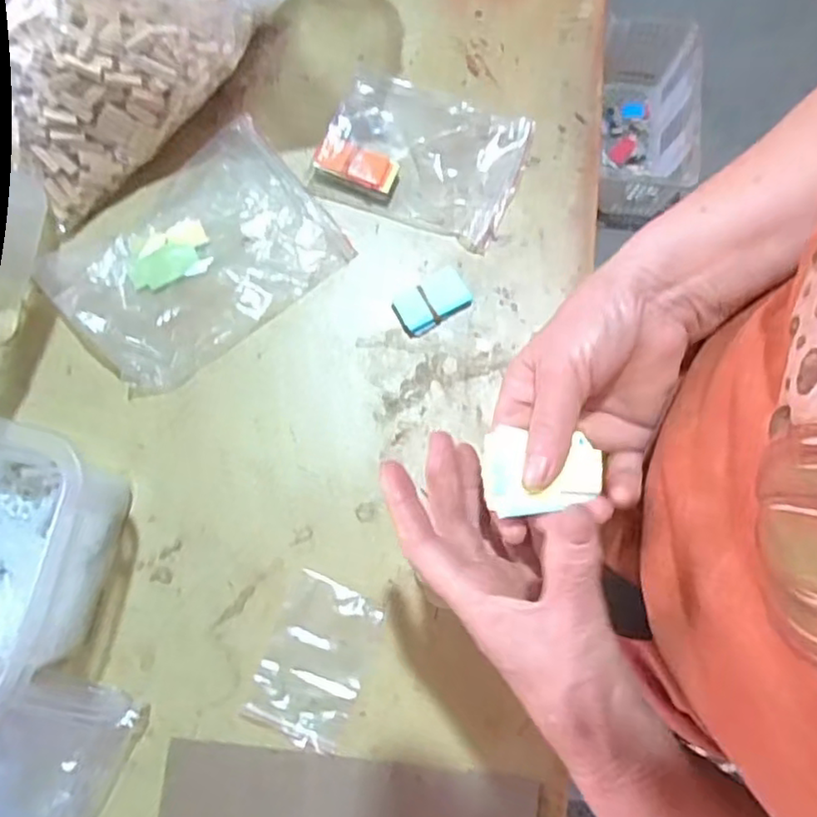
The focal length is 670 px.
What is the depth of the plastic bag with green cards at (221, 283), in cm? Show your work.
Edge pixels: (80, 342), (301, 182)
Actual size: about 22.9 cm
Size in pixels = sqrt((301 - 80)^2 + (342 - 182)^2) = 273 px
Depth = focal length * actual size / size in pixels = 670 * 22.9 / 273 = 56.2 cm
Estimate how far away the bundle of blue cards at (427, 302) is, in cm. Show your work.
Edge pixels: (398, 321), (464, 282)
Actual size: about 6.4 cm
Size in pixels = sqrt((464 - 398)^2 + (321 - 282)^2) = 77 px
Depth = focal length * actual size / size in pixels = 670 * 6.4 / 77 = 55.7 cm
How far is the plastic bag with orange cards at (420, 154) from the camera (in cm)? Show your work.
Edge pixels: (330, 123), (515, 191)
Actual size: about 17.2 cm
Size in pixels = sqrt((515 - 330)^2 + (191 - 123)^2) = 197 px
Depth = focal length * actual size / size in pixels = 670 * 17.2 / 197 = 58.5 cm
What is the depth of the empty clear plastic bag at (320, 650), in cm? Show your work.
Edge pixels: (354, 590), (290, 741)
Actual size: about 12.8 cm
Size in pixels = sqrt((354 - 290)^2 + (741 - 590)^2) = 164 px
Depth = focal length * actual size / size in pixels = 670 * 12.8 / 164 = 52.3 cm
